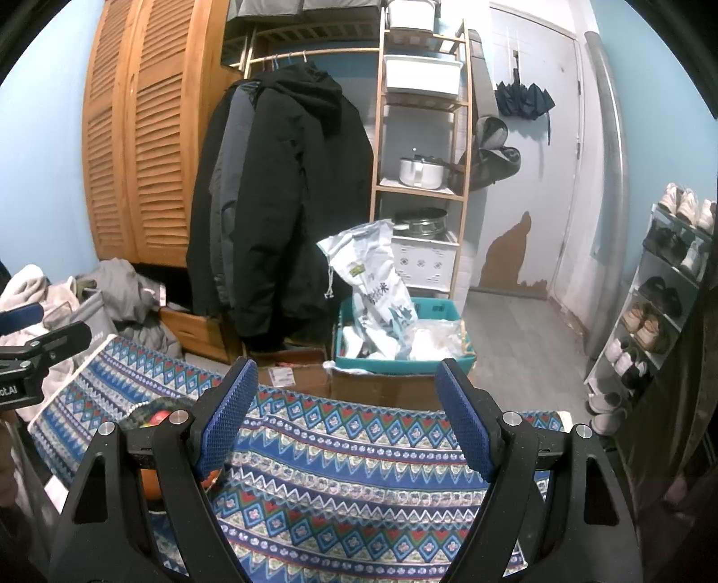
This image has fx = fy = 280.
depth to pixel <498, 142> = 72.2 cm.
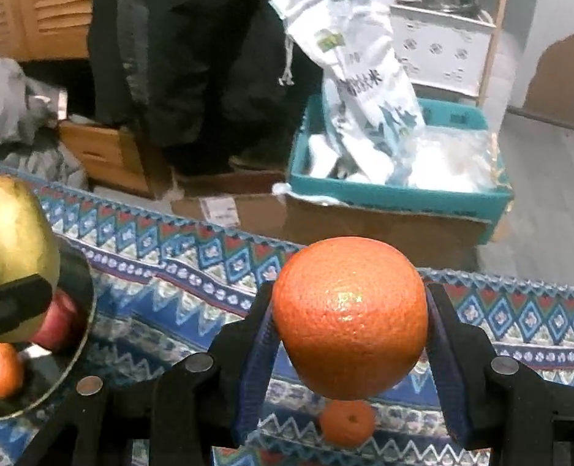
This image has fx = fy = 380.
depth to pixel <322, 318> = 9.2 cm.
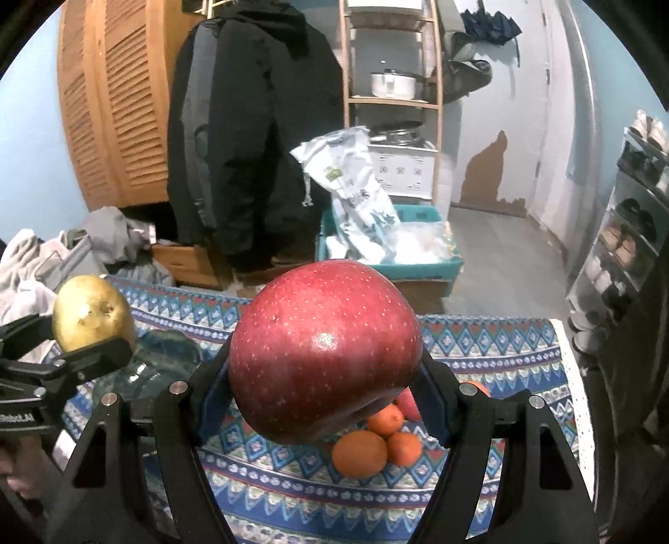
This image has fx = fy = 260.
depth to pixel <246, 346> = 7.6 cm.
